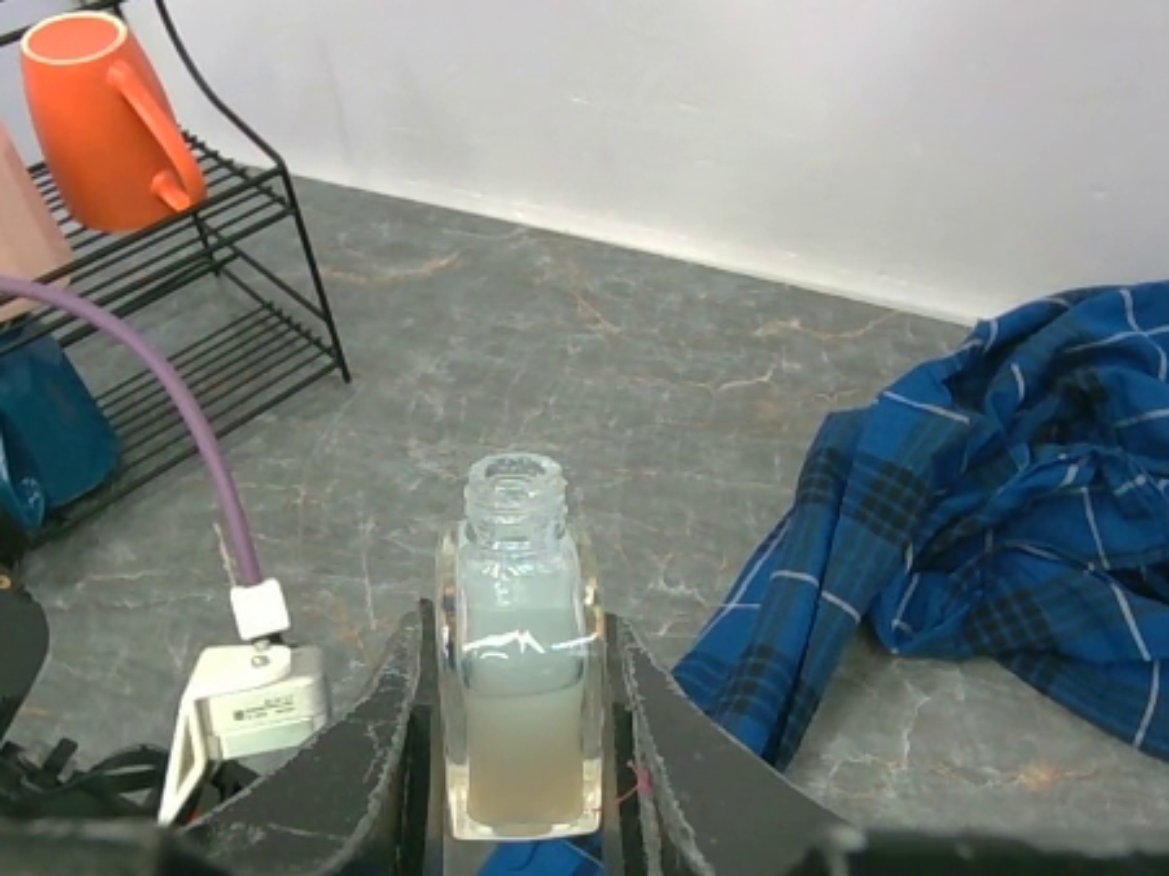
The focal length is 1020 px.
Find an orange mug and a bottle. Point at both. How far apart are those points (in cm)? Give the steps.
Orange mug: at (125, 172), depth: about 59.0 cm
Bottle: at (524, 703), depth: about 12.5 cm
Difference across the image: about 32.6 cm
Depth difference = 59.0 - 12.5 = 46.5 cm
Straight-line distance = sqrt(difference across the image^2 + depth difference^2) = sqrt(32.6^2 + 46.5^2) = 56.8 cm
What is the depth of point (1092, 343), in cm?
56.3
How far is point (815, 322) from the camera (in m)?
0.730
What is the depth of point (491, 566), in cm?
12.6
